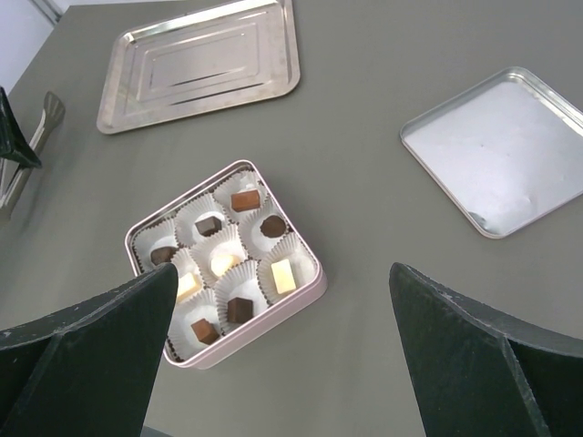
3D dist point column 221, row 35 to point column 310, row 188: 0.367 m
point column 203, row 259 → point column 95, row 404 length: 0.346 m
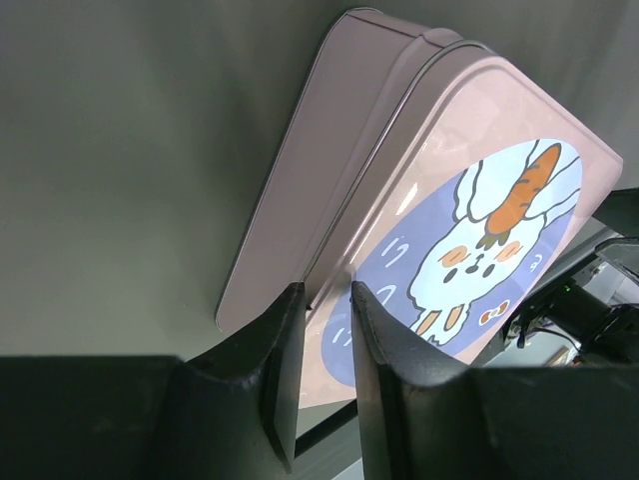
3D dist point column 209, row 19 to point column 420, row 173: 0.087 m
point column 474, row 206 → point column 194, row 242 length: 0.124 m
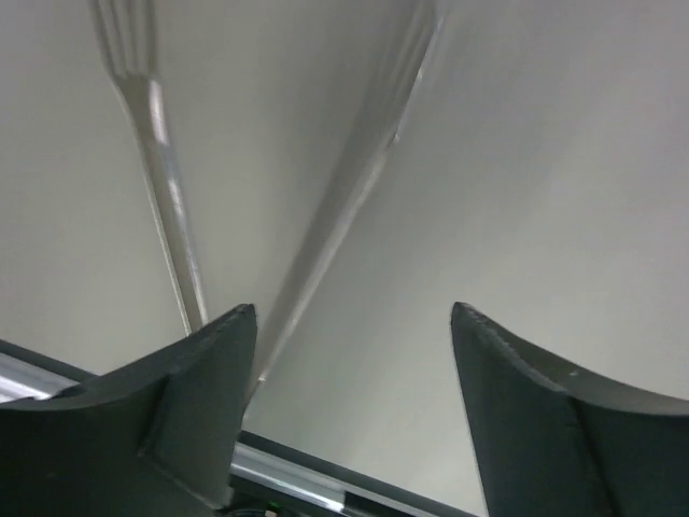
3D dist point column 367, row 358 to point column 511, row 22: 0.194 m
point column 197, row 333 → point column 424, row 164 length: 0.140 m
